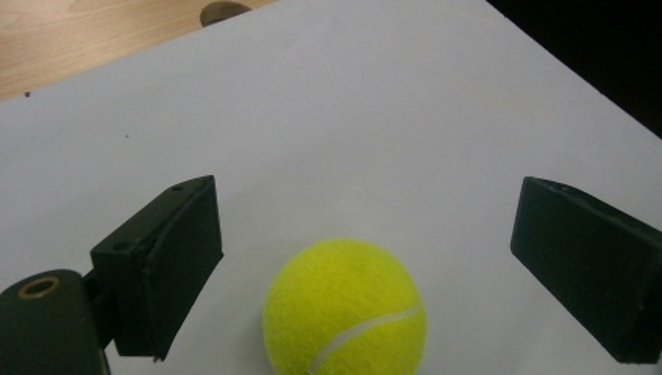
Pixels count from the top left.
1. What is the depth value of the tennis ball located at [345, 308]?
About 115 mm from the camera.
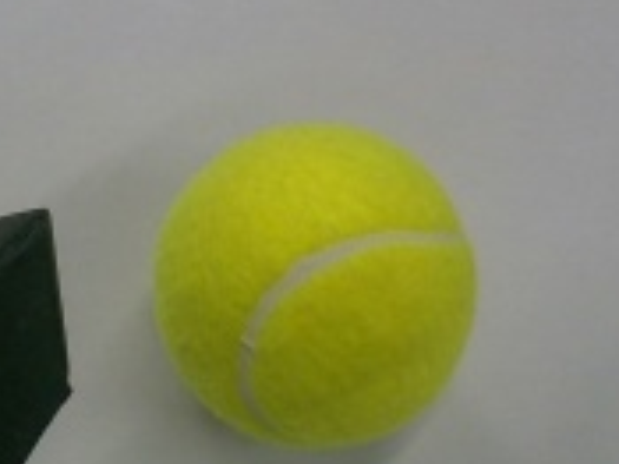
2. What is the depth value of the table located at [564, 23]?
About 267 mm from the camera.
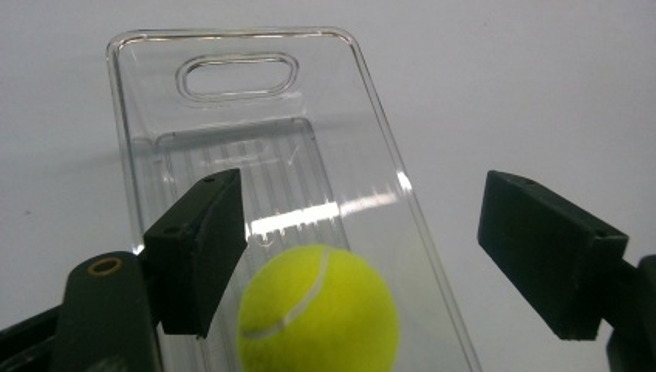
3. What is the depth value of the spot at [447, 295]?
About 207 mm from the camera.
